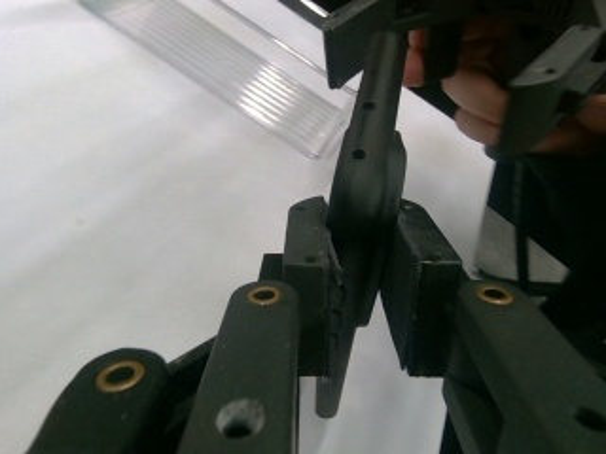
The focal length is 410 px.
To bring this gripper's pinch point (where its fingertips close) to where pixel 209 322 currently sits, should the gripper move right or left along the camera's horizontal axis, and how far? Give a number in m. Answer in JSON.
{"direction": "left", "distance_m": 0.065}

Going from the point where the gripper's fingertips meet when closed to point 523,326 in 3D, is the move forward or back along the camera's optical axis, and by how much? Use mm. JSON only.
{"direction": "back", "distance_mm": 54}

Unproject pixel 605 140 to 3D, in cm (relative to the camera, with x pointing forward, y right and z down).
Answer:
(23.8, 17.9, -5.1)

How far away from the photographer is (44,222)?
0.748ft

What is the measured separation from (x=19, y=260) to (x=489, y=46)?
258 mm

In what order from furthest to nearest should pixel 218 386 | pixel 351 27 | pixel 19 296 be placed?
1. pixel 19 296
2. pixel 351 27
3. pixel 218 386

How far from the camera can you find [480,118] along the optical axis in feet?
0.72

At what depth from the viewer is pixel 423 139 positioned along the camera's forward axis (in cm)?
45.4

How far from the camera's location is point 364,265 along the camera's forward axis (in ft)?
0.30

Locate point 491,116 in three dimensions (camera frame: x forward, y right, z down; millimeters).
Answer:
(212, 99, -58)

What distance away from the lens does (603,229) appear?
0.28 meters

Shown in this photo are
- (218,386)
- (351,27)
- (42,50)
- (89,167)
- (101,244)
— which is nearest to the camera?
(218,386)

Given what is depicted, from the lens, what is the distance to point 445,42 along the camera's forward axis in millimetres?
182

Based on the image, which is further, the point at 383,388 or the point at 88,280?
the point at 383,388

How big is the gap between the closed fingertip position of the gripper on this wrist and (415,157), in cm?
34.0

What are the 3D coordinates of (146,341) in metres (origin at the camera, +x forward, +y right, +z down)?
(0.213, -0.080, 0.059)

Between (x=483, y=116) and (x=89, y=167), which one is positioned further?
(x=89, y=167)

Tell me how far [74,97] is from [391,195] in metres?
0.28

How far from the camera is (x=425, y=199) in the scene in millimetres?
389

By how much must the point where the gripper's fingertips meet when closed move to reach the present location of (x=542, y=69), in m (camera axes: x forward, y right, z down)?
(0.000, 0.054, -0.046)

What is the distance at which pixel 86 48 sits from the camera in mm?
321

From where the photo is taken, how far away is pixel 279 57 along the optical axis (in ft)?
1.40

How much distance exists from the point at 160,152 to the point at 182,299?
115mm

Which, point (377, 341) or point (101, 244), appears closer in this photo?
point (101, 244)

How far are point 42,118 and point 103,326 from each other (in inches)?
5.93

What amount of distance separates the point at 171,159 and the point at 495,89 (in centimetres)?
20.9

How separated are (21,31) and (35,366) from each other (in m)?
0.25
